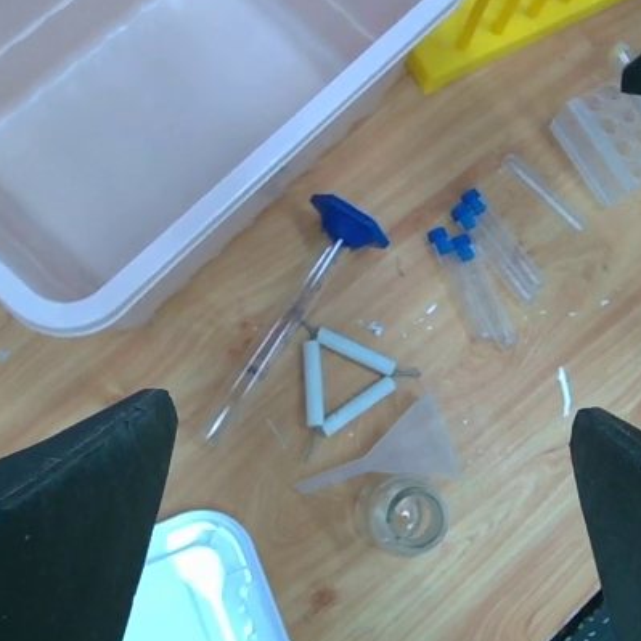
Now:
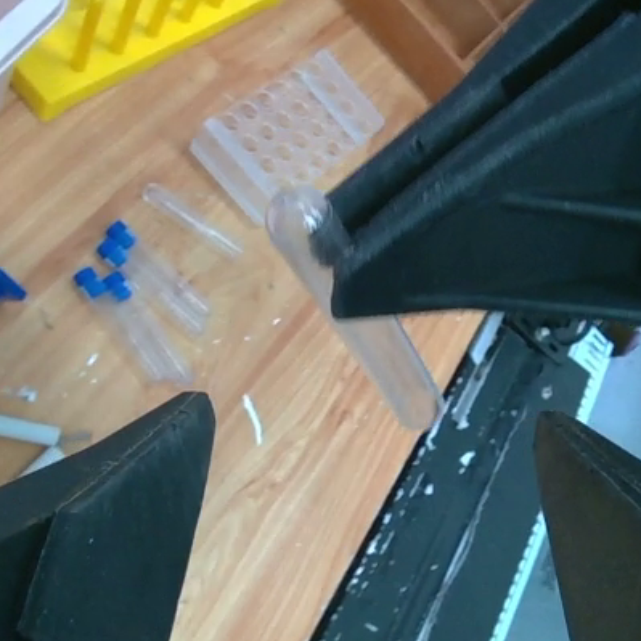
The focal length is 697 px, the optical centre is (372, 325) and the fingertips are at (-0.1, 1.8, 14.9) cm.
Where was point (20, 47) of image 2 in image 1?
[422, 31]
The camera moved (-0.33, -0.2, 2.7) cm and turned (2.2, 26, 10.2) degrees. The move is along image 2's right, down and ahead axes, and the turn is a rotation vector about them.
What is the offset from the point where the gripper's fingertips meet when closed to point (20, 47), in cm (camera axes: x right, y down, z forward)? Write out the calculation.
Match in image 1: (422, 31)
Lens distortion: too large to triangulate
Depth by eye ~ 30.1 cm
Right of the camera ~ -15.4 cm
Down from the camera ~ -12.2 cm
From the fingertips = (right, down, depth) - fingertips = (-15.4, -12.2, 30.1) - (-0.1, 1.8, 14.9) = (-15.3, -14.0, 15.2) cm
Between the fingers? no
